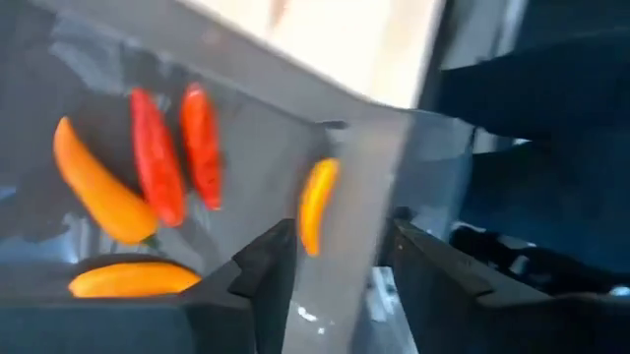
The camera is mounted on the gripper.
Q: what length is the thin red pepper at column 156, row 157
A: 0.062 m
